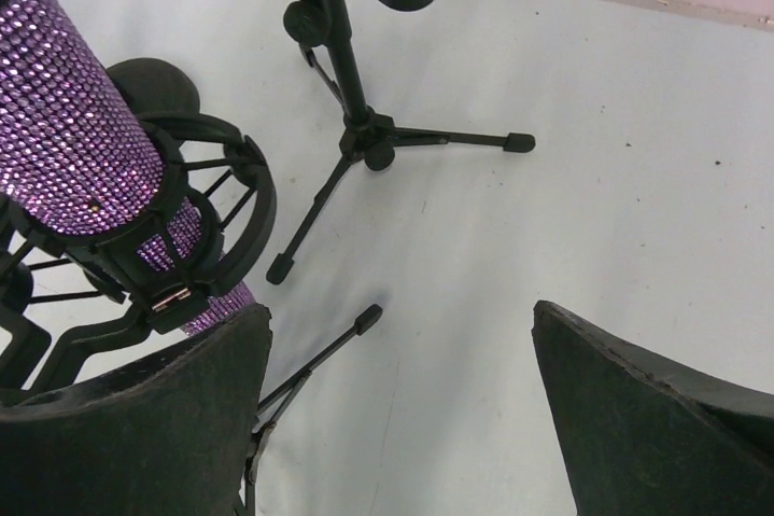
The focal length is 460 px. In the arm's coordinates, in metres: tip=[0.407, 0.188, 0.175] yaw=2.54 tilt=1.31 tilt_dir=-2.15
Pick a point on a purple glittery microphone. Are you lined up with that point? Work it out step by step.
Purple glittery microphone: pixel (41, 128)
Going straight down, the gripper lands at: (429, 388)
Error right in the picture ~ -0.082 m
Error up in the picture ~ 0.031 m
Picture right, in the arm's axes = (cos(yaw), sin(yaw)) = (cos(2.54), sin(2.54)) = (-0.824, 0.566)
Picture up, in the arm's axes = (-sin(yaw), cos(yaw)) = (-0.566, -0.824)
Move = error right * picture right + error up * picture up = -0.082 * (-0.824, 0.566) + 0.031 * (-0.566, -0.824) = (0.050, -0.072) m
New position = tip + move = (0.407, 0.188) + (0.050, -0.072) = (0.457, 0.116) m
Length of the move = sqrt(0.050**2 + (-0.072)**2) = 0.088 m
Lined up (within 0.02 m)? 0.088 >= 0.02, so no
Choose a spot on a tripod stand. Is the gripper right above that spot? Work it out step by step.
Tripod stand: pixel (317, 23)
Going straight down, the gripper lands at: (429, 388)
Error right in the picture ~ -0.040 m
Error up in the picture ~ 0.147 m
Picture right, in the arm's axes = (cos(yaw), sin(yaw)) = (cos(2.54), sin(2.54)) = (-0.824, 0.566)
Picture up, in the arm's axes = (-sin(yaw), cos(yaw)) = (-0.566, -0.824)
Move = error right * picture right + error up * picture up = -0.040 * (-0.824, 0.566) + 0.147 * (-0.566, -0.824) = (-0.050, -0.144) m
New position = tip + move = (0.407, 0.188) + (-0.050, -0.144) = (0.357, 0.044) m
Length of the move = sqrt((-0.050)**2 + (-0.144)**2) = 0.152 m
Lined up (within 0.02 m)? 0.152 >= 0.02, so no
